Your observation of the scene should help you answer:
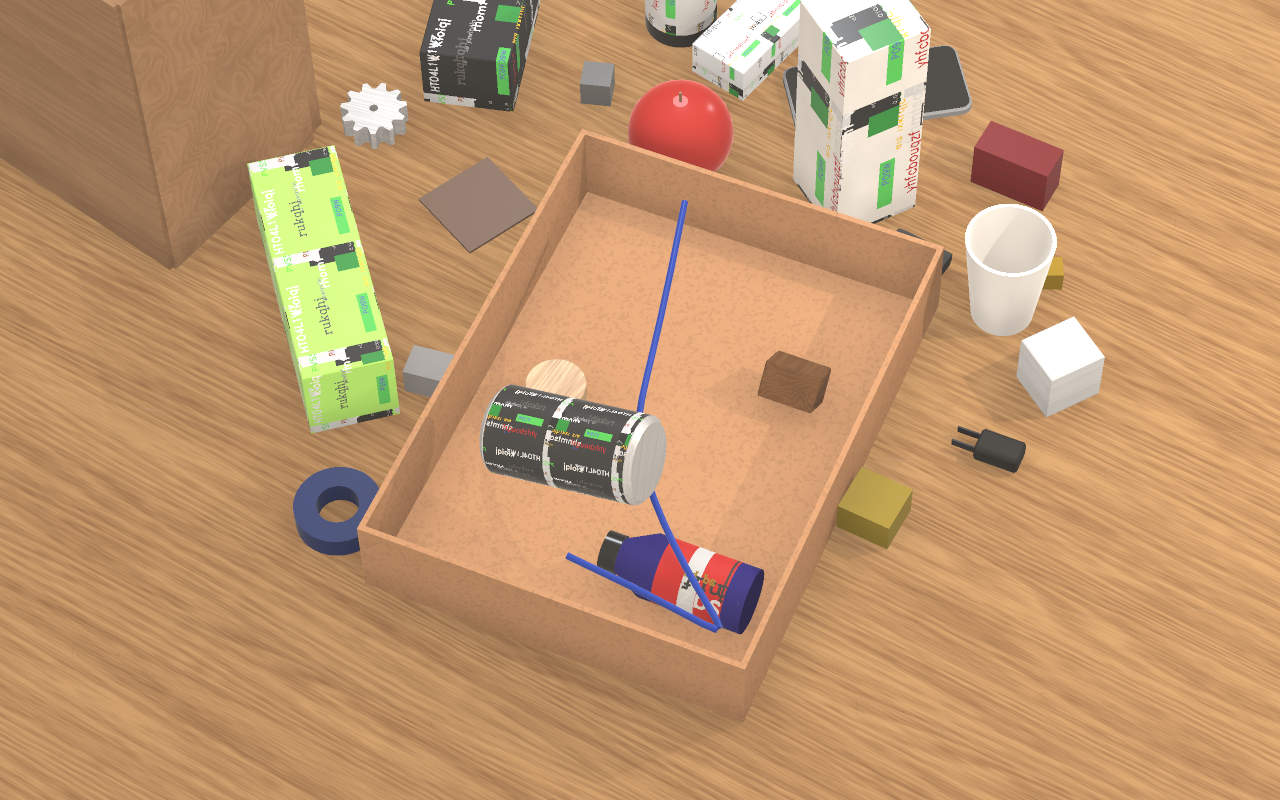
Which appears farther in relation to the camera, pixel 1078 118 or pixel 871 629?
pixel 1078 118

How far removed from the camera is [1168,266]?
2602 mm

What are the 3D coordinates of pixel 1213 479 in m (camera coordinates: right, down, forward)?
(0.429, 0.059, 2.489)

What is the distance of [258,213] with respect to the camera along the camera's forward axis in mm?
2577

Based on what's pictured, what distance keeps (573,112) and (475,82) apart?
85mm

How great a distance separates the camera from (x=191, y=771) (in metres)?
2.359

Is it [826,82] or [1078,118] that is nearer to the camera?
[826,82]

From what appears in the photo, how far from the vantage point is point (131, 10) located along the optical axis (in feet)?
7.784

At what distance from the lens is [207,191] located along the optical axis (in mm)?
2590

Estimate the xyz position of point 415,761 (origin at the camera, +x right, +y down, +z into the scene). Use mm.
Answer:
(-159, 256, 2362)

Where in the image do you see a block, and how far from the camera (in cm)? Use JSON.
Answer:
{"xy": [1016, 165], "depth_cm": 260.7}

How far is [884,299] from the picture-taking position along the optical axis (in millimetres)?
2584

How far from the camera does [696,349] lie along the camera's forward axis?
2.559 metres

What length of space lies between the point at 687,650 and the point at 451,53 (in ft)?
1.927

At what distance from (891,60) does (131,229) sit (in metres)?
0.612

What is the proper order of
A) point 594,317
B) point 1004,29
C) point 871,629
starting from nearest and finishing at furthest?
point 871,629 < point 594,317 < point 1004,29

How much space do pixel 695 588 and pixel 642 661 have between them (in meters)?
0.065

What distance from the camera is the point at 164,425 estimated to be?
2.529 m

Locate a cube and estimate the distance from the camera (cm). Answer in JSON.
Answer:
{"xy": [597, 83], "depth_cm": 268.4}
